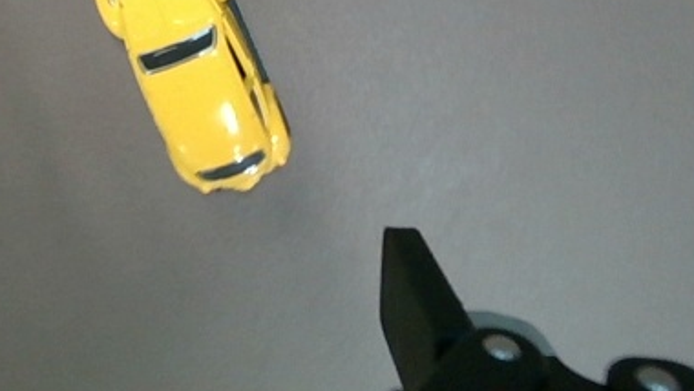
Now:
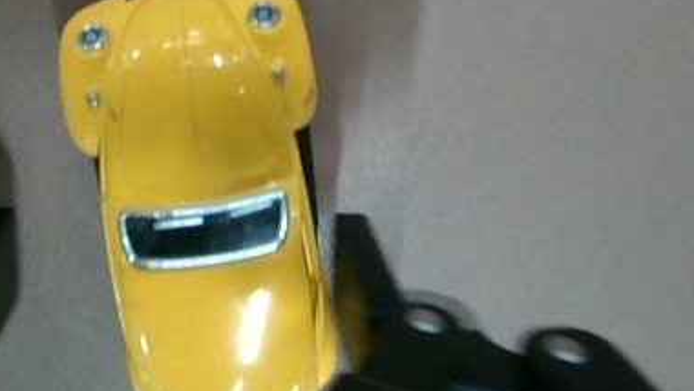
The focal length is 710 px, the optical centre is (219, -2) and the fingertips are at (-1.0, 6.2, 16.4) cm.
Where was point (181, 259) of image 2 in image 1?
[168, 66]
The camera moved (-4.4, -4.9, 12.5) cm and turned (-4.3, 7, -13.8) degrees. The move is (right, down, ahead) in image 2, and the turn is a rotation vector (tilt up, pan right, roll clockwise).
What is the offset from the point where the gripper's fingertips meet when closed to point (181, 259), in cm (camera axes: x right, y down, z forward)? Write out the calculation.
In image 1: (168, 66)
Lens distortion: small
Corrected for the turn = (168, 66) rotated by (4.3, -7, 13.8) degrees = (72, -11)
Disparity in y = -11 - 259 = -270 px
Pixels from centre = -11 - (-2) = -9 px
Depth = (focal length * move down - pixels from centre * move ahead) / disparity = (710 * (-4.9) - (-9) * 12.5) / (-270) = (-3479 - (-112.5)) / (-270) = -3366.5 / (-270) = 12.5 cm
Right of the camera = (x - centre x) * depth / focal length = (181 - 219) * 12.5 / 710 = -0.7 cm
Down from the camera = (y - centre y) * depth / focal length = (259 - (-2)) * 12.5 / 710 = 4.6 cm
From the fingertips = (right, down, depth) - fingertips = (-0.7, 4.6, 12.5) - (-1.0, 6.2, 16.4) = (0.3, -1.6, -3.9) cm
If I closed now, would that point be between the fingertips? no
